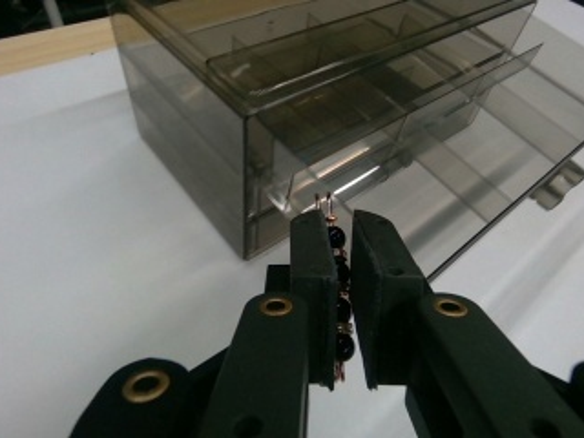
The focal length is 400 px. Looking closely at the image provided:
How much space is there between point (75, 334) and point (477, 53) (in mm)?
298

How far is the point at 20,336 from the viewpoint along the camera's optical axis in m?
0.20

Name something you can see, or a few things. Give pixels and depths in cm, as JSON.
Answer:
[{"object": "drawer box", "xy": [190, 137], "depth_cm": 21.1}]

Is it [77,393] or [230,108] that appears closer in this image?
[230,108]

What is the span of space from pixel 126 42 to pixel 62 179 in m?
0.10

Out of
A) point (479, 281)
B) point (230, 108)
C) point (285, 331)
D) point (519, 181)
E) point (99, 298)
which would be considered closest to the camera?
point (285, 331)

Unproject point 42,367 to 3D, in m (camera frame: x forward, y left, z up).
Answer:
(0.191, 0.119, -0.071)

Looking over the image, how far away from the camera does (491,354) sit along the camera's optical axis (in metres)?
0.06

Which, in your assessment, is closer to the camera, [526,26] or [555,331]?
[555,331]

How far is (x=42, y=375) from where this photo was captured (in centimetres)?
18.9

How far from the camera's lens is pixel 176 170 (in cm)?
25.7

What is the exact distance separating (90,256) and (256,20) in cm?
19.6

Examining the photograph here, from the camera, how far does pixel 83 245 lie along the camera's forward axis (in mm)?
232

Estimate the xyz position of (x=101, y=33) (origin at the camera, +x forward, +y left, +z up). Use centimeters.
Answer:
(37.0, 17.7, 17.2)

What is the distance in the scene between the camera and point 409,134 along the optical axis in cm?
26.5

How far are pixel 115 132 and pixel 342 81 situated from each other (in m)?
0.19

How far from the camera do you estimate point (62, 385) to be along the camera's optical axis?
0.19 meters

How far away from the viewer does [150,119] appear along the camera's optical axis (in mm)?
252
